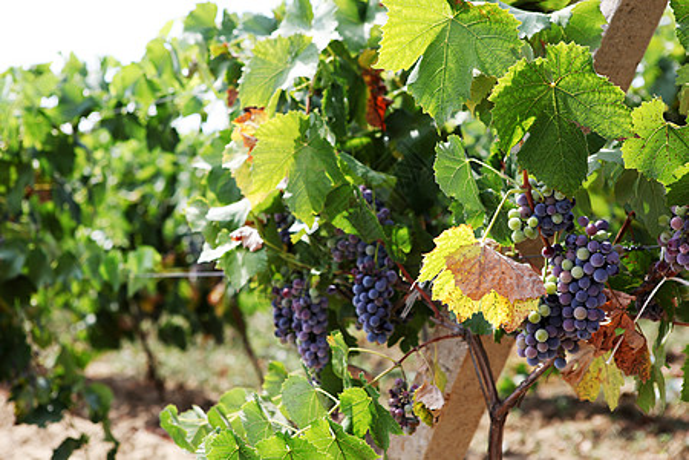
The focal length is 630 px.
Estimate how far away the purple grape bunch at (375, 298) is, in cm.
114.8
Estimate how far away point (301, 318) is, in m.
1.265
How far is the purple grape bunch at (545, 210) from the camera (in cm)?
85.9
